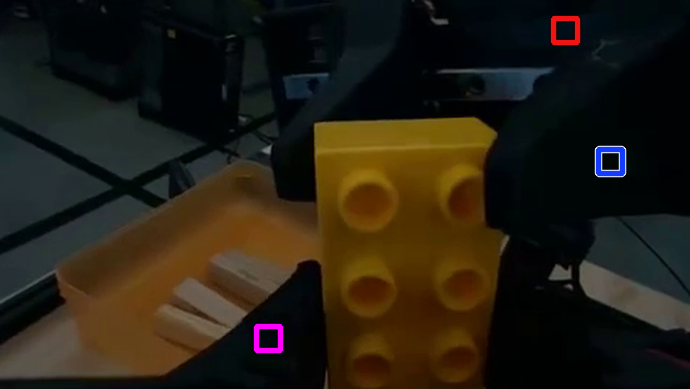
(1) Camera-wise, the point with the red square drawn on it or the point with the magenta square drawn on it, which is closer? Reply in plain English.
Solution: Depth-wise, of the point with the red square drawn on it and the point with the magenta square drawn on it, the nearer is the point with the magenta square drawn on it.
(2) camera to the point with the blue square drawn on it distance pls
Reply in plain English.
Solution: Seen from the camera, the point with the blue square drawn on it lies at a depth of 8 cm.
